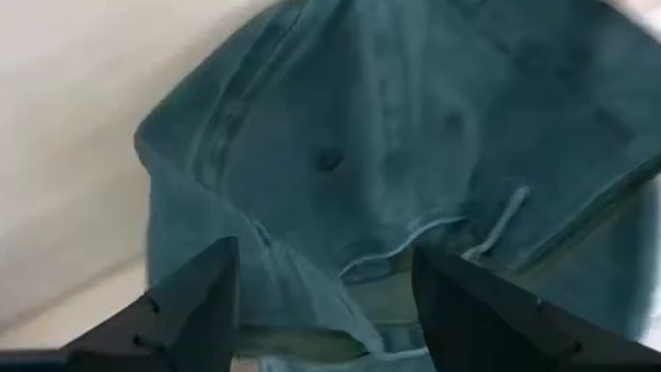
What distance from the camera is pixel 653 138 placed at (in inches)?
6.84

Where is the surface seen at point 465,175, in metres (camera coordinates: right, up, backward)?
(0.054, 0.004, -0.192)

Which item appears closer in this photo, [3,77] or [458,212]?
[3,77]

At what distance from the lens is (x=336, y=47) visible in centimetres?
16.5

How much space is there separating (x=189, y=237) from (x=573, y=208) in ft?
0.479

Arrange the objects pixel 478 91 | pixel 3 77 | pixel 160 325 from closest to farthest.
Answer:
pixel 160 325, pixel 3 77, pixel 478 91

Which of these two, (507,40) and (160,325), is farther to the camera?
(507,40)

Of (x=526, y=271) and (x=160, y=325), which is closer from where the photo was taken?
(x=160, y=325)

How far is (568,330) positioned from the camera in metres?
0.069

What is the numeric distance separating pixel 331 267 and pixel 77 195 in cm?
9.6

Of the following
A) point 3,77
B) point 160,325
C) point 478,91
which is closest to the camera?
point 160,325

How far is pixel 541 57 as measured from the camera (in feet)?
0.605

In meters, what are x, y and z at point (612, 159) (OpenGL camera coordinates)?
(0.105, 0.010, -0.181)

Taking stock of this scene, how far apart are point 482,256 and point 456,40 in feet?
0.290

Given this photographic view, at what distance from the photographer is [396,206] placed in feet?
0.593

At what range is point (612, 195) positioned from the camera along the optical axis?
0.189 meters

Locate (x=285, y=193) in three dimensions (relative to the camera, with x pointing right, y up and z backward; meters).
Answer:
(-0.017, -0.003, -0.171)

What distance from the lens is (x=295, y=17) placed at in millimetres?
156

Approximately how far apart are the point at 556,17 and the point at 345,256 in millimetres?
121

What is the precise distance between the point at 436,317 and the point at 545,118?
12.4 centimetres

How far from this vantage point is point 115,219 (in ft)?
0.526

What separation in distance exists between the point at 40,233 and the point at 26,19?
72mm

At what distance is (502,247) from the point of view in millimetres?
197
